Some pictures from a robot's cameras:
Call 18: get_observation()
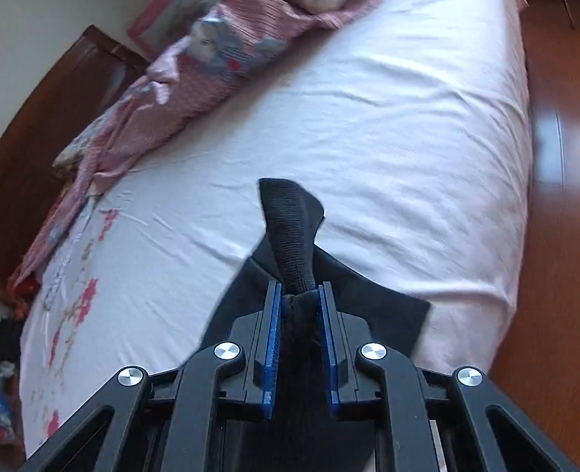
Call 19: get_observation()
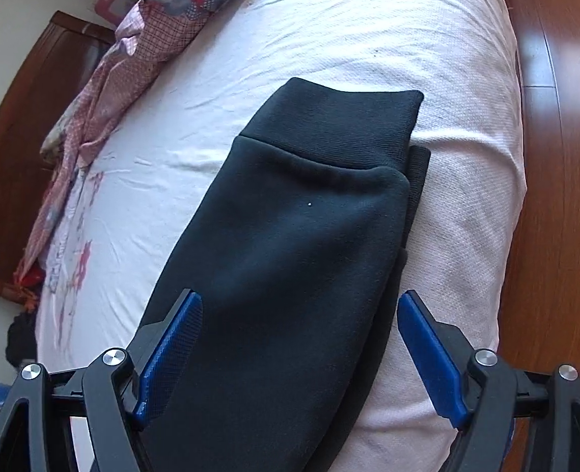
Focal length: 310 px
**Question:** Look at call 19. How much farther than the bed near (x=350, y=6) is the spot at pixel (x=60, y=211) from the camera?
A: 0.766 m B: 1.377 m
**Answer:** A: 0.766 m

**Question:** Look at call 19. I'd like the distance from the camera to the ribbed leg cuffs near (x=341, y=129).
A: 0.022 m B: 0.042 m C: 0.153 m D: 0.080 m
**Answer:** C: 0.153 m

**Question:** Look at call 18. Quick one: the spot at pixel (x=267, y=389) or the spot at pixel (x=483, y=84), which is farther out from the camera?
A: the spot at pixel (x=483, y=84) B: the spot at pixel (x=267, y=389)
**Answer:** A: the spot at pixel (x=483, y=84)

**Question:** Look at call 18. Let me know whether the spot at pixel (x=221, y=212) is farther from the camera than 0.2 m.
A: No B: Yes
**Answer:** B: Yes

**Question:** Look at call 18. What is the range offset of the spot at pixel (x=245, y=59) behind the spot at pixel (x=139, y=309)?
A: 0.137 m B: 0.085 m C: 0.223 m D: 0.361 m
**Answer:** B: 0.085 m

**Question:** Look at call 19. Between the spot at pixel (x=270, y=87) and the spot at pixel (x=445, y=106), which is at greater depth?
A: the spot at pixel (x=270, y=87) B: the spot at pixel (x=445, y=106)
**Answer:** A: the spot at pixel (x=270, y=87)

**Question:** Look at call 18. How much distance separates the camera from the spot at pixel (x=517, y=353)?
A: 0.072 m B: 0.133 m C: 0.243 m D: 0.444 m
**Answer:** D: 0.444 m

